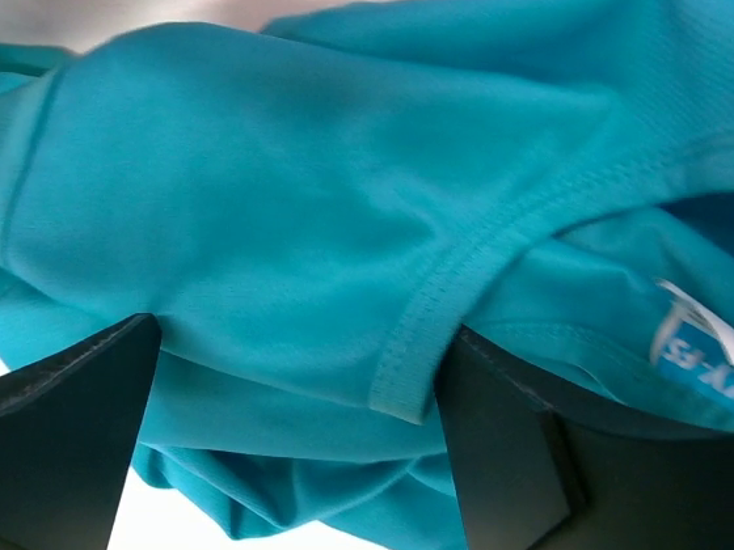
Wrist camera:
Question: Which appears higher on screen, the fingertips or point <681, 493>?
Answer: the fingertips

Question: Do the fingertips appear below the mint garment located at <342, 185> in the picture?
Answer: yes

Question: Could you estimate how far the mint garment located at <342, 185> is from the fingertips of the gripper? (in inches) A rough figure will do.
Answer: 2 in

